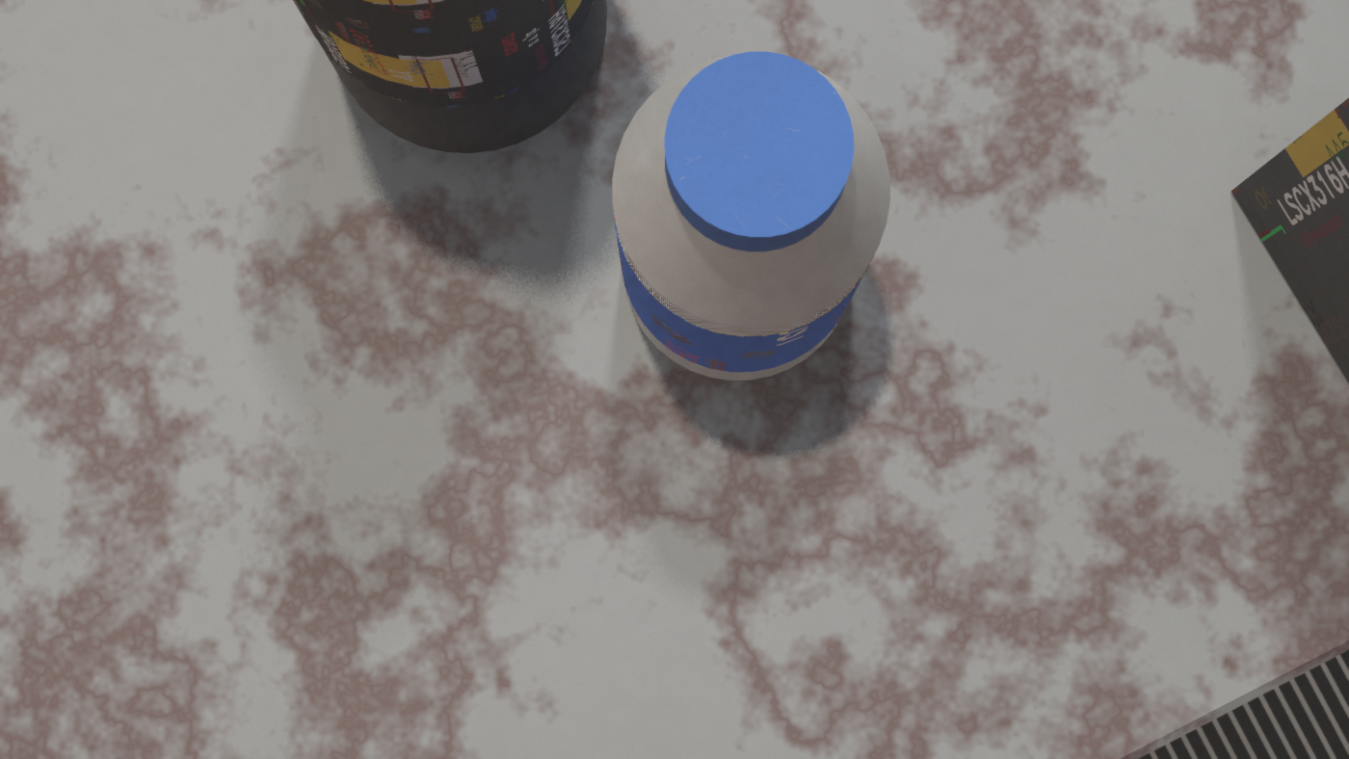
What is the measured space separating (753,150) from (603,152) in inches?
4.70

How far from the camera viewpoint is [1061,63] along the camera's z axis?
1.488 feet

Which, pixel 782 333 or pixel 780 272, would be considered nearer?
pixel 780 272

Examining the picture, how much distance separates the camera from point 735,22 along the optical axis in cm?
45.5

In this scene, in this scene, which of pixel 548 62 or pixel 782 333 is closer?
pixel 782 333

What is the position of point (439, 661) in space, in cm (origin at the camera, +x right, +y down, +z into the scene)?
(-4.8, 5.8, 43.9)

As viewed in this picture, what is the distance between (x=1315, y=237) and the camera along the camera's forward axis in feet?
1.376

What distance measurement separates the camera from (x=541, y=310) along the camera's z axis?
447mm

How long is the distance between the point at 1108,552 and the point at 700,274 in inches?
5.15

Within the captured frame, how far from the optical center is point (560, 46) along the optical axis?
1.333 ft

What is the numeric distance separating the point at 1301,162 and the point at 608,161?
141mm

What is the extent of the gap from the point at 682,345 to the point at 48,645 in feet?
0.481

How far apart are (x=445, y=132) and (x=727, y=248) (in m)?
0.104

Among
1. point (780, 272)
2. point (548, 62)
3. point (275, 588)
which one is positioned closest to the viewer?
point (780, 272)

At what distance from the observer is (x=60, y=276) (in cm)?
44.8

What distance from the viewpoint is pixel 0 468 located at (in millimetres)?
443

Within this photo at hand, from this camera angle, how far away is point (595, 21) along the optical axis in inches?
16.76

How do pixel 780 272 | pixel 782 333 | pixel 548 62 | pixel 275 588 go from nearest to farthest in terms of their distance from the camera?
1. pixel 780 272
2. pixel 782 333
3. pixel 548 62
4. pixel 275 588

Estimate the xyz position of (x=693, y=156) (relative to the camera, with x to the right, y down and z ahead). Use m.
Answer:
(0.003, -0.035, 0.336)

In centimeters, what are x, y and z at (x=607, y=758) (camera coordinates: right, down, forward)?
(-1.4, 7.8, 43.6)

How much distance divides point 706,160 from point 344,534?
5.72 inches

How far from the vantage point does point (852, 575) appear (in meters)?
0.441
